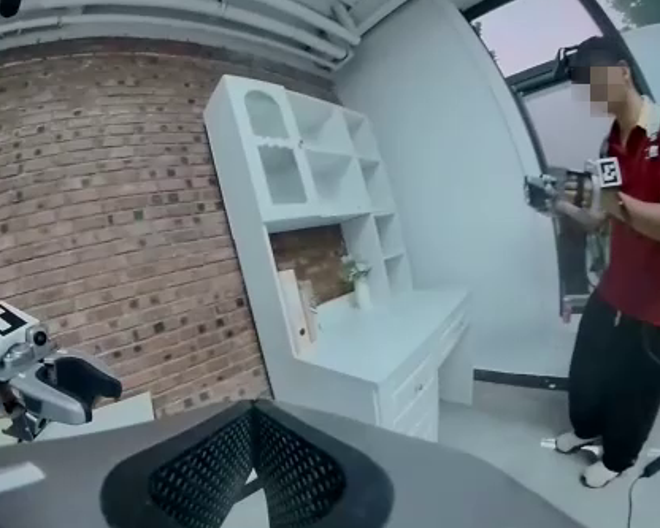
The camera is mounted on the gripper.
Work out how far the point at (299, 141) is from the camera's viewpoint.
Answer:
Around 981 mm
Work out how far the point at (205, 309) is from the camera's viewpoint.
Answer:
Around 898 mm
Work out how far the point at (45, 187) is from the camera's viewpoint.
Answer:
Around 473 mm
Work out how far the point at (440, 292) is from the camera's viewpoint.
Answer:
Around 1359 mm
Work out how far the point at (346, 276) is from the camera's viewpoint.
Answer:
Around 1241 mm
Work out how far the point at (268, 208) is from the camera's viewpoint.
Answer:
Around 827 mm
